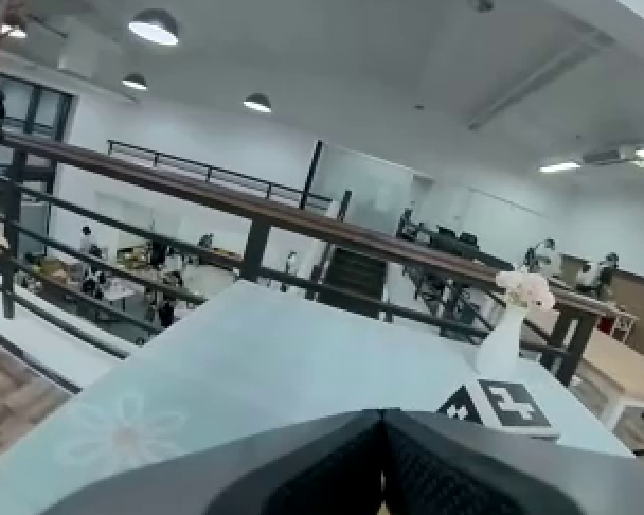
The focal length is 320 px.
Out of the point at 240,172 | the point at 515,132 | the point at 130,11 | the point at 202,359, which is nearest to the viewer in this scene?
the point at 202,359

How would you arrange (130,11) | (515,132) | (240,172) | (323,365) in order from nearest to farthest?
(323,365), (130,11), (515,132), (240,172)

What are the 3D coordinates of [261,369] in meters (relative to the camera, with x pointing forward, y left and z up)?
(0.561, 0.110, -0.199)

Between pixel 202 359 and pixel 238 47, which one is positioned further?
pixel 238 47

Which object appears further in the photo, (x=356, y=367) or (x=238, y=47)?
(x=238, y=47)

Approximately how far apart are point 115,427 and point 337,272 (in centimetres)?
577.7

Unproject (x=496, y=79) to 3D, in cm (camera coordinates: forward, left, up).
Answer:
(383.7, -243.9, 260.8)

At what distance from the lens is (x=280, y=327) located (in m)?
0.745

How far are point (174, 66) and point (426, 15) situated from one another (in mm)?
5202

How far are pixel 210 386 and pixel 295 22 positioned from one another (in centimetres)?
512.5

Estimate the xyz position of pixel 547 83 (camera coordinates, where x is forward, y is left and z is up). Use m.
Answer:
(3.183, -2.808, 2.271)

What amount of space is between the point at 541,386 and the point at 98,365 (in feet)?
5.676

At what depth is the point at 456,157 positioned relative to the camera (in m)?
5.837

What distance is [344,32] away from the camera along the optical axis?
409.1 cm

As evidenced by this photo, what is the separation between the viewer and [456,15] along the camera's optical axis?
9.528 feet

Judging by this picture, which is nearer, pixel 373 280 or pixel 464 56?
pixel 464 56

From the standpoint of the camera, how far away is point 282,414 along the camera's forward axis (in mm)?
460

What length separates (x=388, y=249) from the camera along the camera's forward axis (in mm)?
1011

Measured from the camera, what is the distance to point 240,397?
47.3cm

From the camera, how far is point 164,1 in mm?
3914

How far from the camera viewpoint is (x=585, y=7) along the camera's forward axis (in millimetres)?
799

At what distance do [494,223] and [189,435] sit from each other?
256.59 inches

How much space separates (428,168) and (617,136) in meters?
3.412
